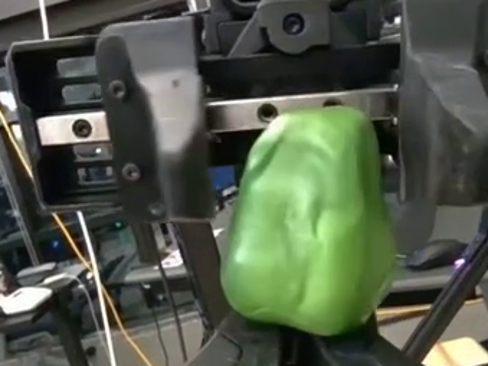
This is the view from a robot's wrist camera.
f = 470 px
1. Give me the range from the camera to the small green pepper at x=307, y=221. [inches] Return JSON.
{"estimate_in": 3.2}
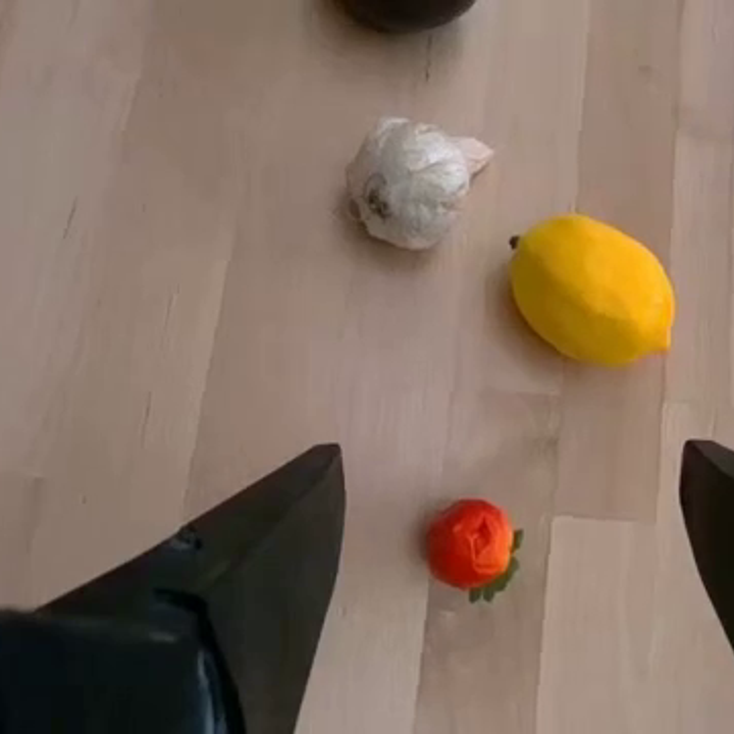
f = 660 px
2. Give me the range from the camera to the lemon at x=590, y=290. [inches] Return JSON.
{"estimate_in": 9.5}
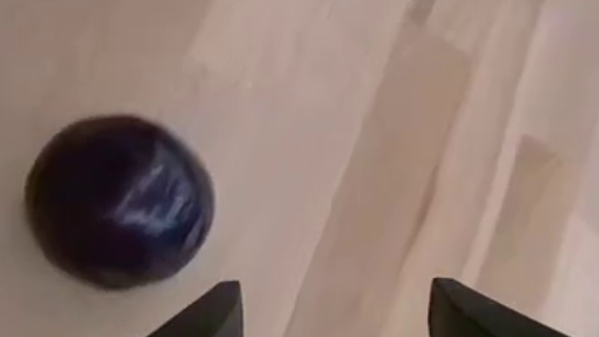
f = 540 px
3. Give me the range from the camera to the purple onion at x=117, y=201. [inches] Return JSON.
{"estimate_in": 7.2}
